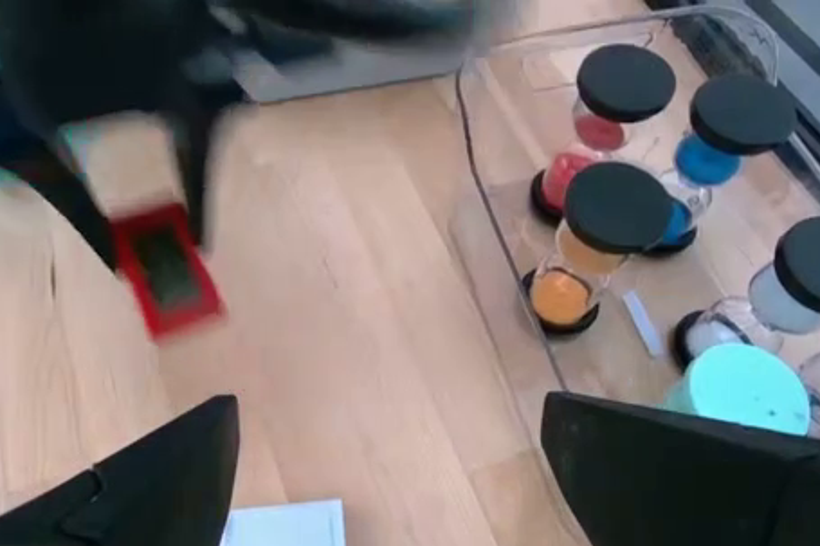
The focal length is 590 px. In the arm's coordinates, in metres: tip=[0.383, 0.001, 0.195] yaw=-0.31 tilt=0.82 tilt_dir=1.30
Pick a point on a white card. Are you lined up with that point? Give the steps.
White card: at (283, 539)
Going straight down, the gripper lands at: (383, 541)
Offset right in the image ≈ -0.048 m
Offset up in the image ≈ -0.001 m
Image right, in the arm's axes = (cos(yaw), sin(yaw)) = (cos(-0.31), sin(-0.31)) = (0.952, -0.305)
Image up, in the arm's axes = (-sin(yaw), cos(yaw)) = (0.305, 0.952)
Move = offset right × image right + offset up × image up = -0.048 × (0.952, -0.305) + (-0.001) × (0.305, 0.952) = (-0.046, 0.014) m
Goal = tip + move = (0.383, 0.001) + (-0.046, 0.014) = (0.337, 0.015) m
Distance to move = √((-0.046)² + 0.014²) = 0.048 m
Lined up (within 0.02 m)? 0.048 ≥ 0.02, so no
